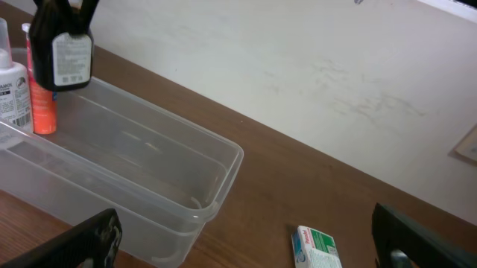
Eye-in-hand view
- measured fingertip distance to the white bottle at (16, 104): 316 millimetres
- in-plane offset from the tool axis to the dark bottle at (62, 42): left by 160 millimetres, up by 56 millimetres
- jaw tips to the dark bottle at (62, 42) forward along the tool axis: 160 millimetres
